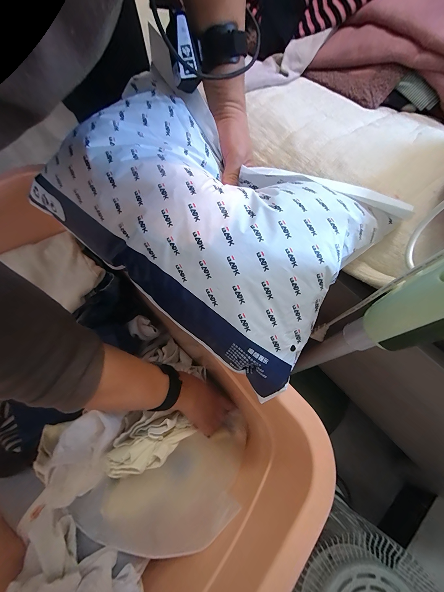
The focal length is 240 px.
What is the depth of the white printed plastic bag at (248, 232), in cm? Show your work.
Endpoints: (65, 140), (317, 319)
Physical span ≈ 38.9 cm
Span in pixels = √((317 - 65)² + (319 - 140)²) = 309 px
Depth = focal length · physical span / span in pixels = 240 · 38.9 / 309 = 30.2 cm
